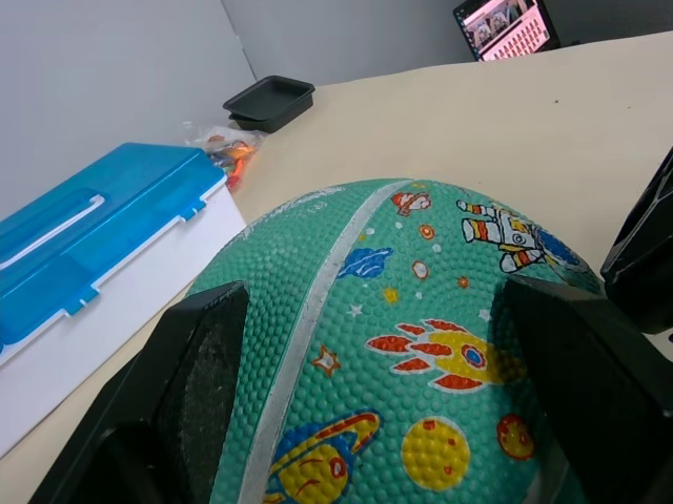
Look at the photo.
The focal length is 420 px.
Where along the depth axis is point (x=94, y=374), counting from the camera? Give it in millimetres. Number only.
360

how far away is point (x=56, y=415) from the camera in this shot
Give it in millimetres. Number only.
346

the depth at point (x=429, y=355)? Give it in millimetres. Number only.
88

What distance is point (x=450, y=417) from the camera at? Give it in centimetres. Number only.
8.1

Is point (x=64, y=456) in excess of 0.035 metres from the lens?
Yes

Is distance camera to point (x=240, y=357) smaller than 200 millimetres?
Yes

